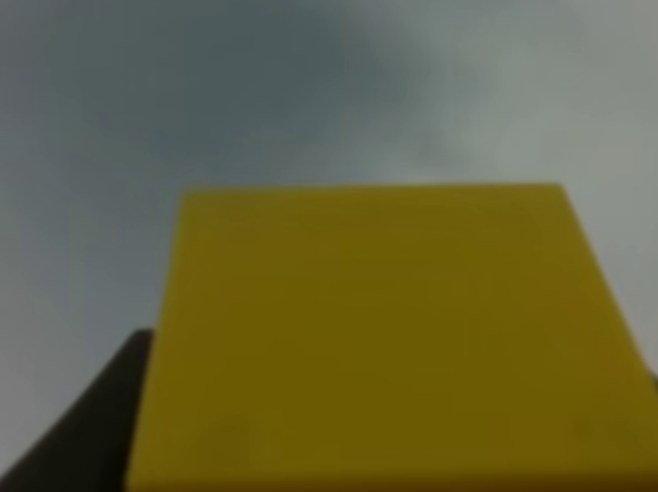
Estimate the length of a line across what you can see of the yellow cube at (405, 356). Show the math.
Real size ~ 4.5 cm
Edges: (150, 356), (639, 356)
Size in pixels = 639 - 150 = 489 px
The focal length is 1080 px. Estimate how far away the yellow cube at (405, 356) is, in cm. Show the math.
Depth = focal length * real size / size in pixels = 1080 * 4.5 / 489 = 9.9 cm
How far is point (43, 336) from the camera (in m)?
0.22
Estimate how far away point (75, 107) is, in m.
0.21
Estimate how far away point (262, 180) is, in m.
0.22
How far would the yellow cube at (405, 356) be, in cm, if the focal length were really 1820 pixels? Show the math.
Depth = focal length * real size / size in pixels = 1820 * 4.5 / 489 = 16.7 cm
